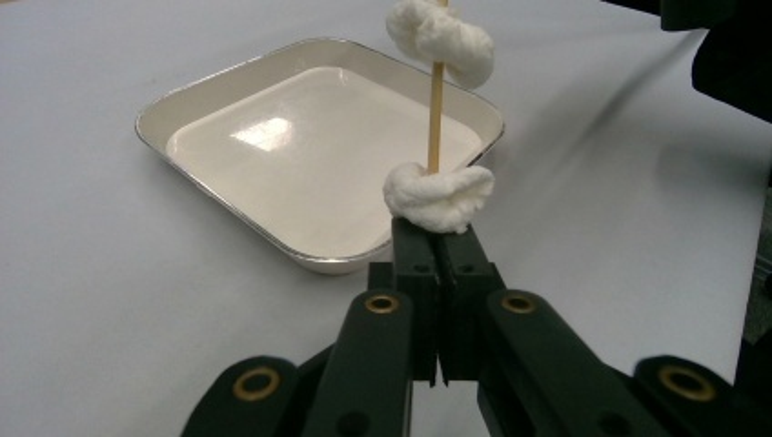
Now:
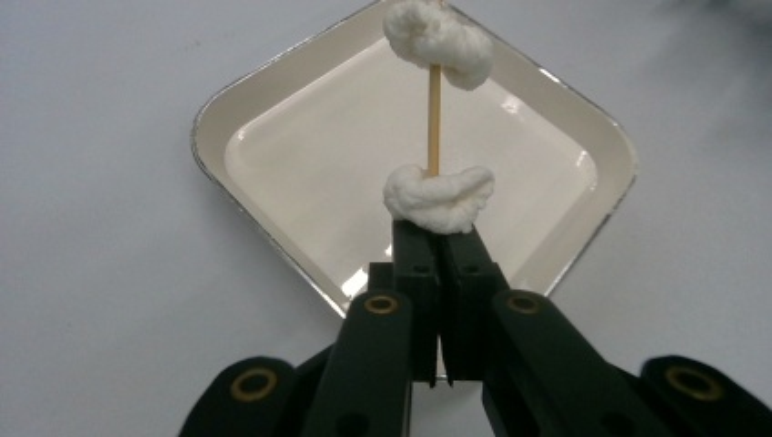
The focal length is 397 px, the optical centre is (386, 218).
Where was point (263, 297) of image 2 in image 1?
[192, 237]
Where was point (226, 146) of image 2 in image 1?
[170, 139]
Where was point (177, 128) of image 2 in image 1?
[132, 131]
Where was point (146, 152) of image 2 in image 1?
[103, 147]
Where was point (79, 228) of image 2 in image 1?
[33, 198]
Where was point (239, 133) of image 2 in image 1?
[183, 130]
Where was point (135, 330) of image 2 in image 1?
[72, 265]
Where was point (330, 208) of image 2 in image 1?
[257, 174]
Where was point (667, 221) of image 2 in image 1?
[550, 171]
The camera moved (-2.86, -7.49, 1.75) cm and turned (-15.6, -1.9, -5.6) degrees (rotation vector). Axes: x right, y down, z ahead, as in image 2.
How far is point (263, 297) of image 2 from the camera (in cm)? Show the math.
Same point in image 1: (192, 237)
Lens distortion: small
Corrected for the turn = (192, 237) rotated by (15.6, 1.9, 5.6) degrees = (207, 109)
Parallax in y = 109 − 297 = -188 px
Pixels from centre = 109 − 218 = -109 px
Depth = (focal length × move down − pixels from centre × move ahead) ÷ parallax = (397 × (-7.49) − (-109) × 1.75) ÷ (-188) = (-2973.53 − (-190.75)) ÷ (-188) = -2782.78 ÷ (-188) = 14.8 cm
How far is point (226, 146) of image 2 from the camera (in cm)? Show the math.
Same point in image 1: (170, 139)
Lens distortion: small
Corrected for the turn = (170, 139) rotated by (15.6, 1.9, 5.6) degrees = (180, -3)
Parallax in y = -3 − 146 = -149 px
Pixels from centre = -3 − 218 = -221 px
Depth = (focal length × move down − pixels from centre × move ahead) ÷ parallax = (397 × (-7.49) − (-221) × 1.75) ÷ (-149) = (-2973.53 − (-386.75)) ÷ (-149) = -2586.78 ÷ (-149) = 17.4 cm
